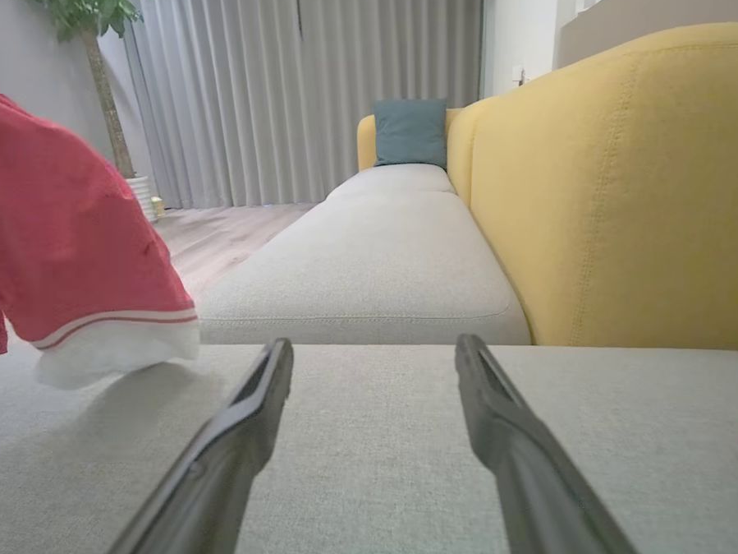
- the spot at pixel (71,47) → the yellow backrest at (663,186) length: 4.01m.
- viewer distance to the spot at pixel (27,90): 2.71m.
- the spot at pixel (674,368) depth (from camera): 0.35m.
- nearer the camera, the spot at pixel (413,76) or the yellow backrest at (663,186): The yellow backrest at (663,186).
- shallower of the spot at pixel (71,47) and the spot at pixel (603,261): The spot at pixel (603,261).
- the spot at pixel (478,44) range from camera: 3.34m.
- the spot at pixel (603,261) to the spot at pixel (413,76) straight line: 3.39m.
- camera-to-spot at pixel (181,61) distance: 3.60m.
